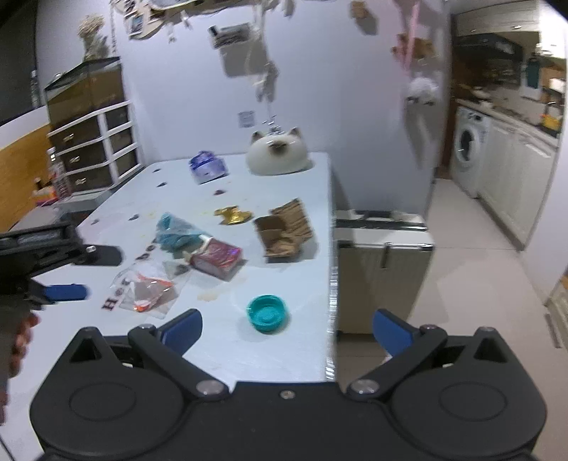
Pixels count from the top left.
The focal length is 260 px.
[request] Which is nearer to us in this shot, the spot at pixel x=434, y=318 or the teal cap located at x=267, y=313?
[reply] The teal cap located at x=267, y=313
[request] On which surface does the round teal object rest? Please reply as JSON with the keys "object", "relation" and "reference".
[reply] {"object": "round teal object", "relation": "on", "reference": "white table"}
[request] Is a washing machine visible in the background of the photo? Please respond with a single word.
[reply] Yes
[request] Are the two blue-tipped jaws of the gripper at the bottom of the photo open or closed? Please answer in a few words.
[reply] The jaws are open.
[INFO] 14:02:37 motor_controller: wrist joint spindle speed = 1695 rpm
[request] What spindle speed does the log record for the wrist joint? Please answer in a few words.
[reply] 1695 rpm
[request] the depth at the spot at pixel x=130, y=115 (cm)?
[reply] 80.2 cm
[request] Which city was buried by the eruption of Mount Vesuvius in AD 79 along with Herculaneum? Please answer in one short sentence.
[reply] The city of Pompeii was buried by the eruption.
[request] From the viewpoint of this shot, is the spot at pixel x=366, y=323 under 200 cm away?
[reply] Yes
